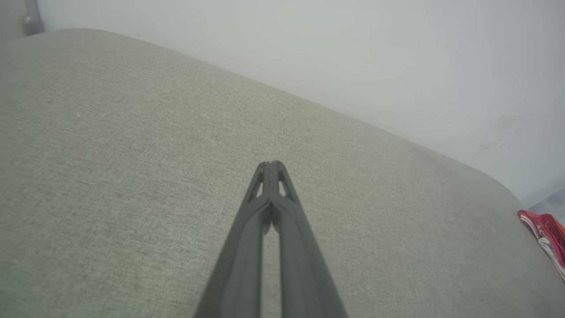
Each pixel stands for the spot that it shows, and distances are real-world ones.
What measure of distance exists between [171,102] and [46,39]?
0.244 meters

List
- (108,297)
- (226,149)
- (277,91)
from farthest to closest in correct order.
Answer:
1. (277,91)
2. (226,149)
3. (108,297)

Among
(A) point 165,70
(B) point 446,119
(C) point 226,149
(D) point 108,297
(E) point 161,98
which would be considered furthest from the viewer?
(B) point 446,119

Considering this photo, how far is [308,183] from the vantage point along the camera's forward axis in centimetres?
25.6

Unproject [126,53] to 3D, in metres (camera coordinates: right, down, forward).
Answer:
(-0.247, -0.158, 0.341)

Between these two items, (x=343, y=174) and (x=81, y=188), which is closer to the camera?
(x=81, y=188)

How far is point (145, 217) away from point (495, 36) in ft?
2.666

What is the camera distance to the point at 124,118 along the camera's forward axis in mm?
230

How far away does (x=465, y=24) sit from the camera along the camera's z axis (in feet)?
1.665

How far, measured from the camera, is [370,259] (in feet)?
0.706

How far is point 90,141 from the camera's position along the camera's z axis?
0.197 m

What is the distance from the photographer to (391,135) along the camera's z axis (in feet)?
1.538

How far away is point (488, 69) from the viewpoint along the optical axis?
0.567 m

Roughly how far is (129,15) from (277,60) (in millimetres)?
397

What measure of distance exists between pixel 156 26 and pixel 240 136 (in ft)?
1.629

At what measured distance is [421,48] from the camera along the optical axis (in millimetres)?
548

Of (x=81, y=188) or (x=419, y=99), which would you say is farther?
(x=419, y=99)

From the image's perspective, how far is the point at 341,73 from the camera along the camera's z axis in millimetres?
599

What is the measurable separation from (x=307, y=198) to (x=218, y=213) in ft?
0.320

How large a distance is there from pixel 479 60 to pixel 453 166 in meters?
0.324

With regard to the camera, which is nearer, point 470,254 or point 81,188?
point 81,188

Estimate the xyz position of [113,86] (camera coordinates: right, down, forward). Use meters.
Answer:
(-0.206, -0.080, 0.263)

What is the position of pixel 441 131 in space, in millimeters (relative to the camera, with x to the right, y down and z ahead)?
(521, -65, 694)
